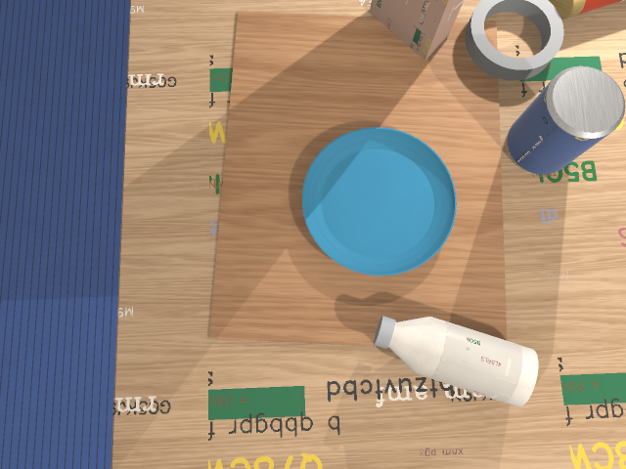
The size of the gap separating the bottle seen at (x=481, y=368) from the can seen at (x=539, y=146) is 191 millimeters.
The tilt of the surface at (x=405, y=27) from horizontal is 90°.
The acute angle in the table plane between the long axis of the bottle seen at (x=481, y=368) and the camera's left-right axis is 18°.
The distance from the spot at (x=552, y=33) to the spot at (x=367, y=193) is 282 millimeters.
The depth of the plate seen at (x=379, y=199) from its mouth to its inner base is 12 millimeters.
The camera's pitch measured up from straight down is 13°.
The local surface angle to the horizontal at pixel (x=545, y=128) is 90°.
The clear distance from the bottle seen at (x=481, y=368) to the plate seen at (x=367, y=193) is 43 millimeters.
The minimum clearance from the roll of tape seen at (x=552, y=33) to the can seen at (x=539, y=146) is 43 millimeters.
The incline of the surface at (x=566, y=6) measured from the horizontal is 90°.
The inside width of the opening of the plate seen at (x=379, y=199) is 162 millimeters.
